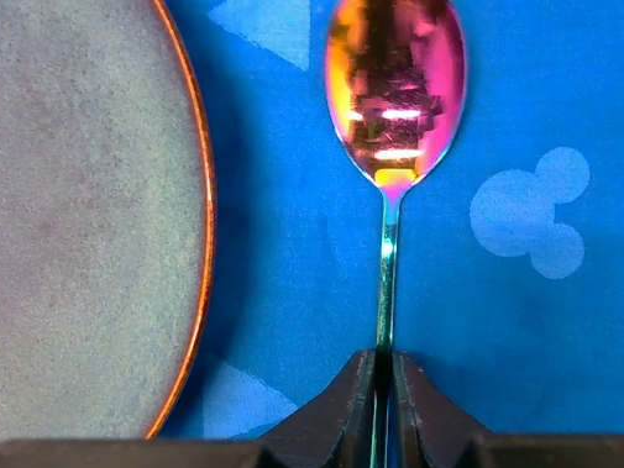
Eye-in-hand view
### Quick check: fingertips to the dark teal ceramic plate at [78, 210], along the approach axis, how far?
Around 4 cm.

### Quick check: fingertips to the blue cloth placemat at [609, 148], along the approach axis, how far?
Around 3 cm.

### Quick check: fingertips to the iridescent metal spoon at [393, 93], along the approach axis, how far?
Around 4 cm.

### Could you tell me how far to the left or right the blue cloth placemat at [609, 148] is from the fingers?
6 cm right.

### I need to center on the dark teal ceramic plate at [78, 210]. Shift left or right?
Left.

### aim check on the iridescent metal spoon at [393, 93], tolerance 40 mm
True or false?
False.

